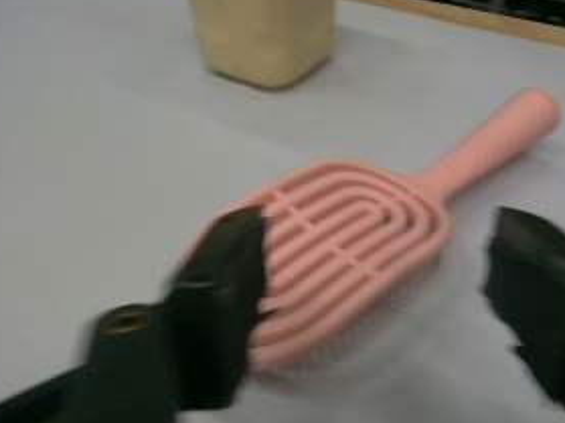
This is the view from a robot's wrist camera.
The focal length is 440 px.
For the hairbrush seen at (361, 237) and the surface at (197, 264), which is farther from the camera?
The hairbrush seen at (361, 237) is the more distant one.
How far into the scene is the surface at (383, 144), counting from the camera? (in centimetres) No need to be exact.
Looks like 27 cm.
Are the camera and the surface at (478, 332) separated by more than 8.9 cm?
Yes
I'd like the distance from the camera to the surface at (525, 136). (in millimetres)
About 223 mm from the camera.
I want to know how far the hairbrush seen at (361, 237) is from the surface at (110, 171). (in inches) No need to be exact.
Close to 6 in.
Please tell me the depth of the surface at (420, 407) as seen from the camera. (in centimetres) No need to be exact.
Looks like 16 cm.
